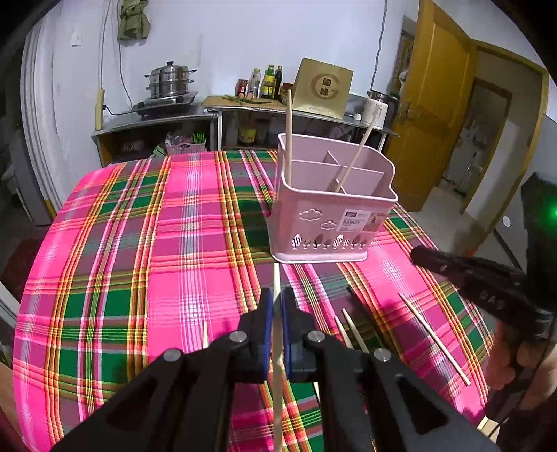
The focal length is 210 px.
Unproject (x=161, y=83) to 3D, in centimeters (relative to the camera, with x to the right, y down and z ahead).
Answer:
(-61.3, -83.4, 80.2)

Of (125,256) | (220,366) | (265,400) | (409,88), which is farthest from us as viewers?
(409,88)

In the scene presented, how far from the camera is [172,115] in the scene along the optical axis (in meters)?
0.847

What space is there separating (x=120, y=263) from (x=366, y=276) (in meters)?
0.341

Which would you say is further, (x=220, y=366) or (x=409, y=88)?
(x=409, y=88)

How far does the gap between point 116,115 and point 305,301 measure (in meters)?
1.496

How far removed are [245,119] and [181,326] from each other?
53.50 inches

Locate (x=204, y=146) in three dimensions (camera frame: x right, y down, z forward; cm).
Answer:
(-38.2, -49.6, 103.1)

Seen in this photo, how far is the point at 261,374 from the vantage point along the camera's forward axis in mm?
66

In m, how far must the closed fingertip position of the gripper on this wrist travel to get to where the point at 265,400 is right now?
0.117

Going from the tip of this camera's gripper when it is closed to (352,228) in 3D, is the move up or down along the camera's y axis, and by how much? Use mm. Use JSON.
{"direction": "up", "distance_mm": 48}

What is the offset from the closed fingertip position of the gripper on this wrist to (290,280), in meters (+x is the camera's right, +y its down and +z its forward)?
(0.018, 0.016, 0.127)

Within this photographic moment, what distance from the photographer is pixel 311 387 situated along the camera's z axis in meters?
0.169

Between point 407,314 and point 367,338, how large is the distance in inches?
3.03

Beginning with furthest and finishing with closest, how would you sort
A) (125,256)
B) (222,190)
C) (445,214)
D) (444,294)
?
(445,214) → (222,190) → (444,294) → (125,256)

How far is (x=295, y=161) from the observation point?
0.755ft

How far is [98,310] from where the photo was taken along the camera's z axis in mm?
180

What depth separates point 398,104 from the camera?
97.3 centimetres

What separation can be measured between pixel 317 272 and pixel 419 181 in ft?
6.132

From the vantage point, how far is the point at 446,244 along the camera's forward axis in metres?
1.551

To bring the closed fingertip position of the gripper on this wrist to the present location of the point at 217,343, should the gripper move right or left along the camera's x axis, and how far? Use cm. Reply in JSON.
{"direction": "left", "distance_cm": 2.2}

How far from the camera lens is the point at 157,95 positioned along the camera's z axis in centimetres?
84.5

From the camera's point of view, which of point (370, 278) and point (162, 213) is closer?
point (370, 278)

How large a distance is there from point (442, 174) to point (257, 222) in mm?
3631

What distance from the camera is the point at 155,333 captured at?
0.184 meters

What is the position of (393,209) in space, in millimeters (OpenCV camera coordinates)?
(257, -65, 416)

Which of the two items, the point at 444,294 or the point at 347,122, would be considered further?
the point at 347,122
